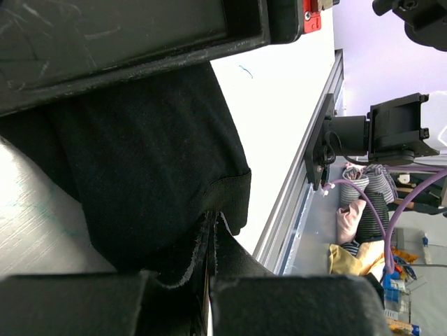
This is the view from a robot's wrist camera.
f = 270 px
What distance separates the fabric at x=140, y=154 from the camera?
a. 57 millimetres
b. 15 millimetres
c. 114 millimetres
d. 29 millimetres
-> c.
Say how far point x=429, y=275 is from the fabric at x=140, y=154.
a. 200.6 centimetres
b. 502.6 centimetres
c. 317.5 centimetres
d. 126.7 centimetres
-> c.
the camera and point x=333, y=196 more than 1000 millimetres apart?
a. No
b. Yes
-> a.
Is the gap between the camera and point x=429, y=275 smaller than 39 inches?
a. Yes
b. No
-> b.
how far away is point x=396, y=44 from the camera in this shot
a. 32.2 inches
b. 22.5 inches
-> b.
